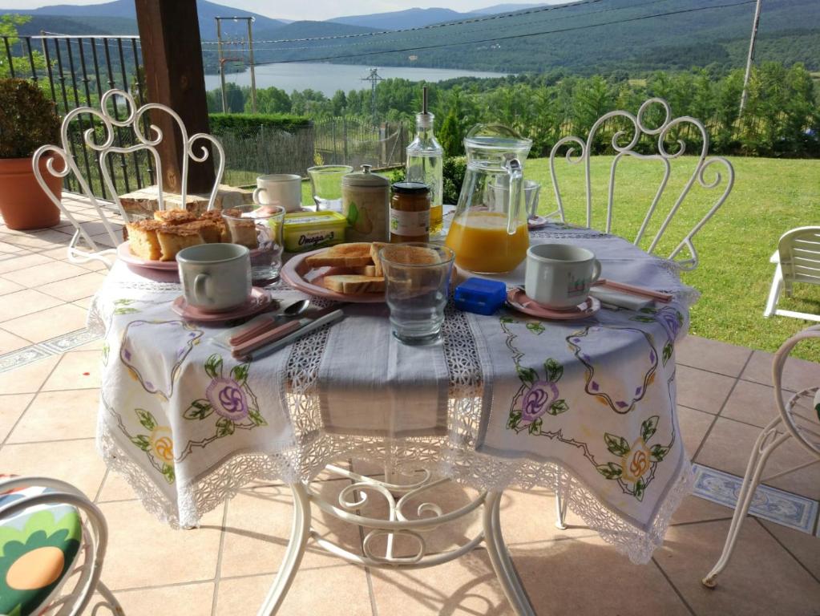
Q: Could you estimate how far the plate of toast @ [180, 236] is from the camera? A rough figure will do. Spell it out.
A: one thousand two hundred ninety-two millimetres
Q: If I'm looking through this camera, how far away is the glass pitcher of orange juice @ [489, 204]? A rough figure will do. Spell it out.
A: one thousand three hundred fifteen millimetres
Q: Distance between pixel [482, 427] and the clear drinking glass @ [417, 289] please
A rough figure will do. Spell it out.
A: two hundred one millimetres
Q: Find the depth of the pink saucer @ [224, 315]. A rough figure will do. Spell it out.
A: one thousand ninety-eight millimetres
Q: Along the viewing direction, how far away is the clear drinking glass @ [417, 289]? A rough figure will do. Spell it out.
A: one thousand forty millimetres
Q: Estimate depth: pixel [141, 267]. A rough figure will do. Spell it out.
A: one thousand two hundred ninety-two millimetres
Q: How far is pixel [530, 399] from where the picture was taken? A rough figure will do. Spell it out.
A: nine hundred ninety-nine millimetres
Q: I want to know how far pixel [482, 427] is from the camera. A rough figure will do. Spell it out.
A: nine hundred ninety-seven millimetres
